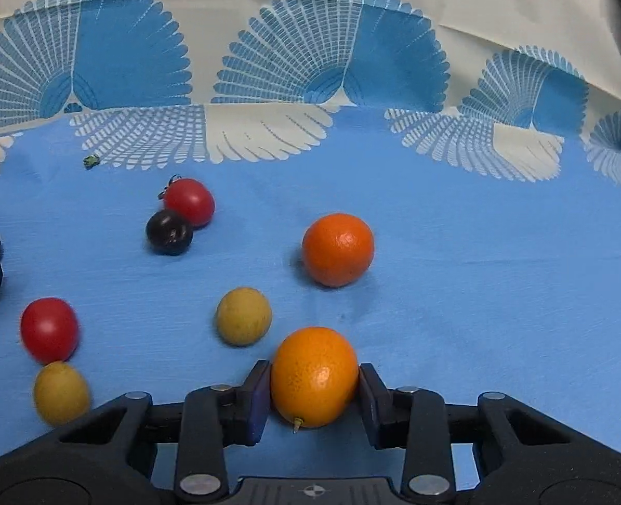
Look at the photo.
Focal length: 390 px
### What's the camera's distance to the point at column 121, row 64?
roughly 33.9 centimeters

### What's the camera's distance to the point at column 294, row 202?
roughly 26.3 centimeters

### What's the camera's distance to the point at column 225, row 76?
roughly 37.7 centimeters

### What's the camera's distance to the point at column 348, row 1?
roughly 36.1 centimeters

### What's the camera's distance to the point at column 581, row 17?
roughly 40.6 centimeters

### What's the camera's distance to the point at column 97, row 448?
roughly 6.1 centimeters

